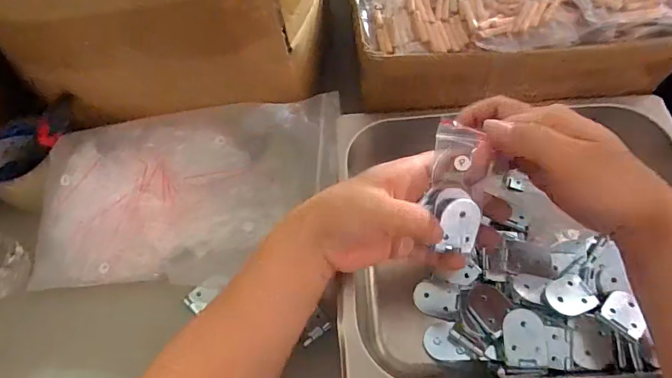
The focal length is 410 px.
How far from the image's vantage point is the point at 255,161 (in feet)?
1.402

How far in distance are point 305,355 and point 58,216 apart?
269 mm

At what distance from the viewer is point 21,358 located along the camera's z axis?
38.3 centimetres

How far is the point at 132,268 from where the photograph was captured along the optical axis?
0.406 metres

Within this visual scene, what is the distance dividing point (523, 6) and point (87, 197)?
17.62 inches

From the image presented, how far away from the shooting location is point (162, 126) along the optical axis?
0.424 m

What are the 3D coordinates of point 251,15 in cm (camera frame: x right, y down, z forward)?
(-7.0, -14.2, 33.6)

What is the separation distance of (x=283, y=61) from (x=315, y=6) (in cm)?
7.6

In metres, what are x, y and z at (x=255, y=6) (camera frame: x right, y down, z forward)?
(-0.065, -0.147, 0.331)

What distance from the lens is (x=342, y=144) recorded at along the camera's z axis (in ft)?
1.307

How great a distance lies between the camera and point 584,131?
254 millimetres

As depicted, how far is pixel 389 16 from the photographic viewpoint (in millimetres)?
390

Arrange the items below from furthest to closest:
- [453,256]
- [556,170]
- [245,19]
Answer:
[245,19] > [453,256] > [556,170]

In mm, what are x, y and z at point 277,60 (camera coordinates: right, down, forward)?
(-55, -120, 383)

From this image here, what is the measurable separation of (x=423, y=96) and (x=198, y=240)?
0.261 m

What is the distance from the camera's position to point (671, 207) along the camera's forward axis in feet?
0.790

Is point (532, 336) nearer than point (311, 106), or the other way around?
point (532, 336)

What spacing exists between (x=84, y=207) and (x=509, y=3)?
1.463 feet

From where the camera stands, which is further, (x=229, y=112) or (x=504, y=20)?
(x=229, y=112)

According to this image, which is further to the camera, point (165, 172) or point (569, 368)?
point (165, 172)

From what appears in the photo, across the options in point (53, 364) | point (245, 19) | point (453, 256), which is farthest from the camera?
point (53, 364)

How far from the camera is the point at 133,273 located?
0.406 meters

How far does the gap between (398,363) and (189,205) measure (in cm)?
25.8
